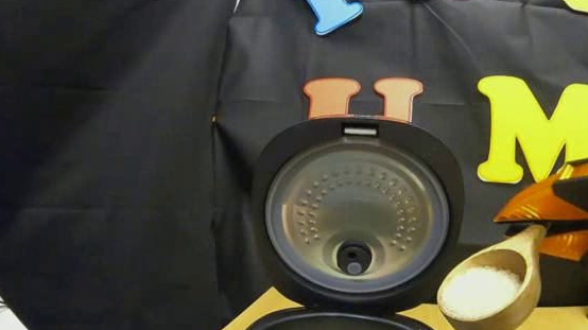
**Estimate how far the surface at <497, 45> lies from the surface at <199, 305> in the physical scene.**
118.8 centimetres.

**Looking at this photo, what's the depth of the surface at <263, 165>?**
34.1 centimetres.

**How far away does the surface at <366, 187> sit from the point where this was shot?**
33.7 centimetres.

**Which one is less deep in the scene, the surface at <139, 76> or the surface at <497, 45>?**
The surface at <497, 45>.

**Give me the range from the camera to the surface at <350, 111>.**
88.8 centimetres.

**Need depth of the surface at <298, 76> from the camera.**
96.4 centimetres.

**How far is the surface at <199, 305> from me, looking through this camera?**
91.7 centimetres.

